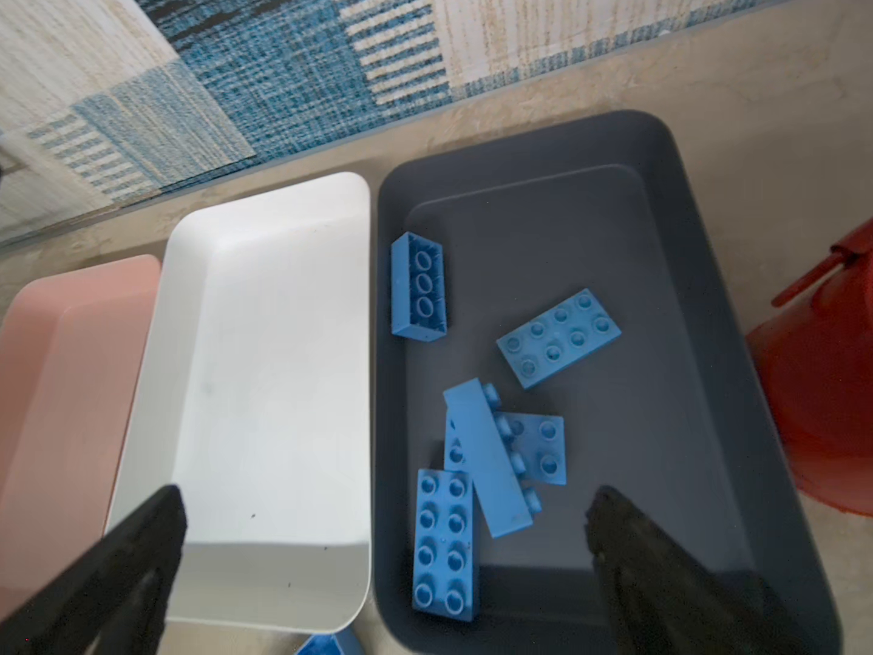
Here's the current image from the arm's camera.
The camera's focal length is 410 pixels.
Calling sorted(objects, key=lambda o: o.y) on pixel coordinates with y pointing down, which is first, the blue lego at [570, 329] or the blue brick at [444, 595]?
=> the blue lego
Which way should the gripper drift, left or right, to steer clear of the blue lego at [570, 329]?
=> left
